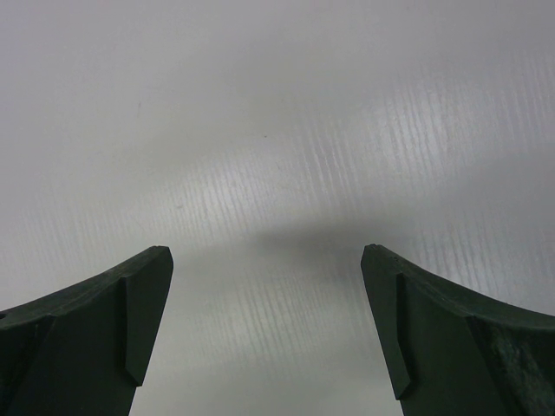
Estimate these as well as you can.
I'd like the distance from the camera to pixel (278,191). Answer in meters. 0.208 meters
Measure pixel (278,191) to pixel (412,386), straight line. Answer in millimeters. 132 millimeters
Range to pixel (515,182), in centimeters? 17.7 centimeters
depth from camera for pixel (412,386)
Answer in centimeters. 9.8 centimeters
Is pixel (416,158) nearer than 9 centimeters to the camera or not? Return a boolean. false
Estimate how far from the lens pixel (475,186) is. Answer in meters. 0.182 meters
